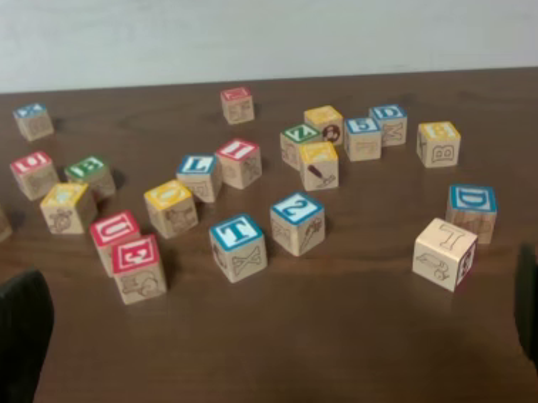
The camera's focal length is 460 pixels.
<question>If the green-faced cube seen at <90, 170> gets towed away from the middle of the image, which side goes first, left or right?
[a] right
[b] left</question>
<answer>b</answer>
<question>Which side of centre would the blue-numbered wooden cube seen at <473, 198> appear on in a copy of this photo wrongly mirrored left-to-right once, left or right?
[a] right
[b] left</question>
<answer>b</answer>
<question>After a left-right flip of the picture, where would the blue-numbered wooden cube seen at <473, 198> sit relative to the green-faced cube seen at <90, 170>: right or left?
[a] left
[b] right</question>
<answer>a</answer>
